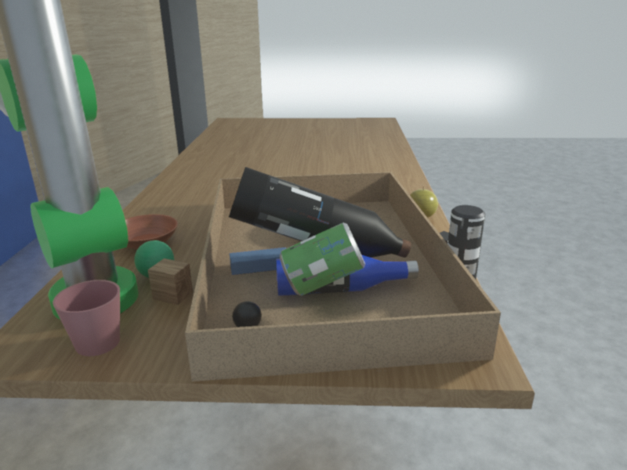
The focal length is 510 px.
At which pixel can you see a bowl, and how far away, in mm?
[150,229], 1065 mm

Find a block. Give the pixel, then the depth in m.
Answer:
(255, 261), 0.895 m

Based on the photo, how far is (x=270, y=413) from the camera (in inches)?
68.61

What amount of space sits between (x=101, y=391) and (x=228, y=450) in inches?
41.59

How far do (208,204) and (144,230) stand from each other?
201mm

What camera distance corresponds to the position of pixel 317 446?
5.287ft

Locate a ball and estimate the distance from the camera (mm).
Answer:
(151, 255), 857 mm

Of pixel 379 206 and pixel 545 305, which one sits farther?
pixel 545 305

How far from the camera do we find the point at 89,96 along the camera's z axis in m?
0.747

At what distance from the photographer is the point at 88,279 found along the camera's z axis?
0.769 meters

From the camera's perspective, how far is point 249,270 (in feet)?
2.954

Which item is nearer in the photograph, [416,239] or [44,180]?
[44,180]

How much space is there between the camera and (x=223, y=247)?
100.1 centimetres

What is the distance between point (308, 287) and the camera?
0.740 metres

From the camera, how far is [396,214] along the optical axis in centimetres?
114.5

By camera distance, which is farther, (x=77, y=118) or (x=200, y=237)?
(x=200, y=237)

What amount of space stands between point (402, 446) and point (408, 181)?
849mm

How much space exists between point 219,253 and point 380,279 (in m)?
0.329

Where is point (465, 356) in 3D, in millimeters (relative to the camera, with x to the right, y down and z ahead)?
(203, 163, 678)

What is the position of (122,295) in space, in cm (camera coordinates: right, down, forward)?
(-29.6, 9.4, 78.6)
